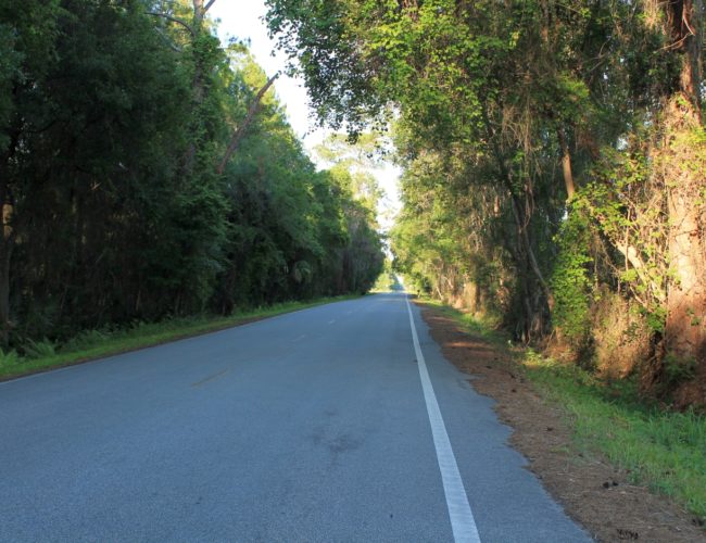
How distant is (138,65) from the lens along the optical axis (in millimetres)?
16172

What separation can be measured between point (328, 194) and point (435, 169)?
3880cm

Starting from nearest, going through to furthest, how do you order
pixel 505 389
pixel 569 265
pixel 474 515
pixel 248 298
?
pixel 474 515 < pixel 505 389 < pixel 569 265 < pixel 248 298

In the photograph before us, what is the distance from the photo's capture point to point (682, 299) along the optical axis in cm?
1045

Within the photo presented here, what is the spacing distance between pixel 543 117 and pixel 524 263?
7.76 m

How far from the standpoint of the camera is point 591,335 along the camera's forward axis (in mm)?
15289

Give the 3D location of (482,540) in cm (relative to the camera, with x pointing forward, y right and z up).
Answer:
(432, 92, -191)

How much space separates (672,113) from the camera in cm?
1084

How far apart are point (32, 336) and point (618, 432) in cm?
1775

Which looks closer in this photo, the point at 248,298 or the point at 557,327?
the point at 557,327

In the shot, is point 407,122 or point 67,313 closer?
point 407,122

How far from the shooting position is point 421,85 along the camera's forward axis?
436 inches

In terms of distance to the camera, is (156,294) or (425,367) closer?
(425,367)

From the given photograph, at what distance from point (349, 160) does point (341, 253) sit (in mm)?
11323

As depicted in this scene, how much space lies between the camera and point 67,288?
2244 centimetres

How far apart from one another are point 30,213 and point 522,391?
639 inches

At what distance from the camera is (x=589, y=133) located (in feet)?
42.2

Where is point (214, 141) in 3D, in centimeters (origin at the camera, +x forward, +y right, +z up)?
(2967, -676, 634)

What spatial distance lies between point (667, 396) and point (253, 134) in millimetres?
36682

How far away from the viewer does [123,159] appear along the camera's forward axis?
18.8 meters

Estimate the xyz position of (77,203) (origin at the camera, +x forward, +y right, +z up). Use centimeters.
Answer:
(2181, -988, 244)

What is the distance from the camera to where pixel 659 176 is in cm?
1105

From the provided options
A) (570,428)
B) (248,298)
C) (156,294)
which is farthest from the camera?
(248,298)
